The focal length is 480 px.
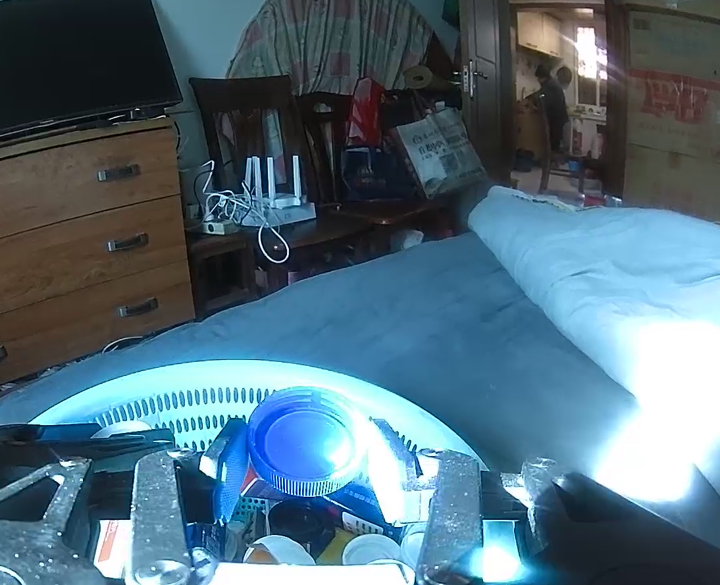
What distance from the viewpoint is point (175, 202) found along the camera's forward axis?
1323 mm

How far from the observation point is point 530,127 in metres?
4.482

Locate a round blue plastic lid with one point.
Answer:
(303,448)

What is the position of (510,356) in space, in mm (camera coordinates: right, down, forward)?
(226, 93, 706)

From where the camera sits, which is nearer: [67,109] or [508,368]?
[508,368]

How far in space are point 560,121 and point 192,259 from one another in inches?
163.83

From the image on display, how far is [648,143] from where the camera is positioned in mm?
1447

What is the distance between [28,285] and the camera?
1079 millimetres

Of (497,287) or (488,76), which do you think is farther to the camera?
(488,76)

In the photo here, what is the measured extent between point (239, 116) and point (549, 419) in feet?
5.287

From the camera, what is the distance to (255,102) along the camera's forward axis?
180.7 centimetres

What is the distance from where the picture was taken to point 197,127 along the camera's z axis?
1683mm

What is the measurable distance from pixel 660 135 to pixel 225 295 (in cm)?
162.5

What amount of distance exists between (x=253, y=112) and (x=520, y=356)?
4.940 feet

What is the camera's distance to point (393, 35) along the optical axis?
225.1cm

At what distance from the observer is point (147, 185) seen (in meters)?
1.253

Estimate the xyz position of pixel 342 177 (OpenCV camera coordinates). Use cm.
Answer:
(-6.9, -49.4, 206.8)

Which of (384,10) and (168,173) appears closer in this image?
(168,173)
